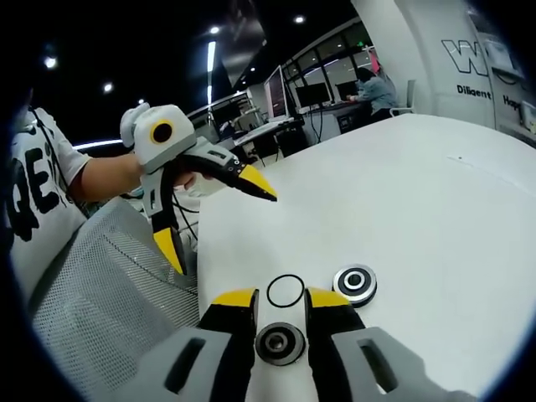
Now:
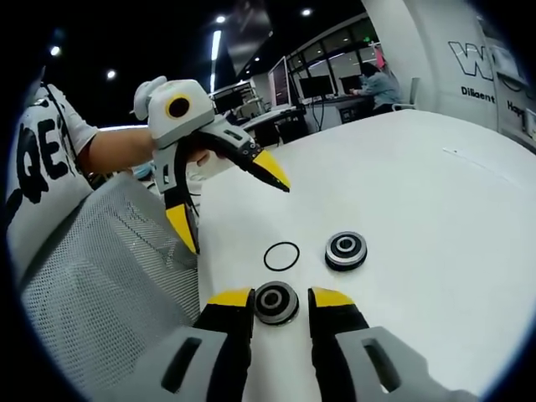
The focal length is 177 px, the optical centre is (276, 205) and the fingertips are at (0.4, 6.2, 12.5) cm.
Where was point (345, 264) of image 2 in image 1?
[354, 301]
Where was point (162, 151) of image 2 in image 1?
[149, 176]
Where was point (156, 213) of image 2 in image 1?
[151, 238]
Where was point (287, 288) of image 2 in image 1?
[292, 329]
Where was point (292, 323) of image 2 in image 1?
[298, 361]
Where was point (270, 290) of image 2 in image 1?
[274, 332]
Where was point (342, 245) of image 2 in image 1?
[351, 282]
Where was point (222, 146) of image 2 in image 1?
[207, 166]
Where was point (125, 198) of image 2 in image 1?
[118, 225]
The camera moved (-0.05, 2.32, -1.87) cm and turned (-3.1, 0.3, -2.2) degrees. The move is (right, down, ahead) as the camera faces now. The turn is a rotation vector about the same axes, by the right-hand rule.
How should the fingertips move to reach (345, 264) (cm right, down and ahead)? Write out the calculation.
Same point in image 1: (354, 301)
Lens distortion: too large to triangulate
Depth by eye ≈ 14.7 cm
Right of the camera ≈ 6.3 cm
Down from the camera ≈ 5.4 cm
From the fingertips = (right, down, depth) - fingertips = (6.3, 5.4, 14.7) - (0.4, 6.2, 12.5) = (5.9, -0.8, 2.2) cm
Would the fingertips close on that exact spot? no
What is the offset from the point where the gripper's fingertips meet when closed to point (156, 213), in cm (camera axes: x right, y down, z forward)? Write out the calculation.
Same point in image 1: (151, 238)
Lens distortion: too large to triangulate
Depth by eye ≈ 25.6 cm
Right of the camera ≈ -20.8 cm
Down from the camera ≈ 1.4 cm
From the fingertips = (right, down, depth) - fingertips = (-20.8, 1.4, 25.6) - (0.4, 6.2, 12.5) = (-21.2, -4.8, 13.1) cm
Would the fingertips close on that exact spot? no
